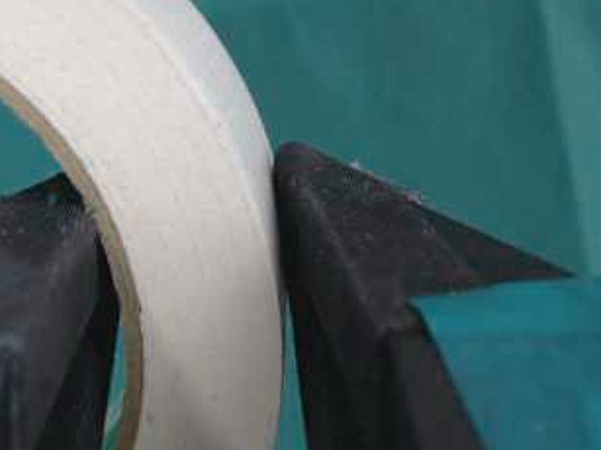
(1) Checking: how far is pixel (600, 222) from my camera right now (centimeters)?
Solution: 36.9 cm
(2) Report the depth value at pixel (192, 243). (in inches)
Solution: 4.9 in
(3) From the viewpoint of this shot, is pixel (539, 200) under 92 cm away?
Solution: yes
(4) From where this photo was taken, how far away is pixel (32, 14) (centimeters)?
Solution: 11.5 cm
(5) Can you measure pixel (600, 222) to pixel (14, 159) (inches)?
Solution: 6.7 in
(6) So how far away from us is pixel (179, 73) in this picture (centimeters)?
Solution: 11.9 cm
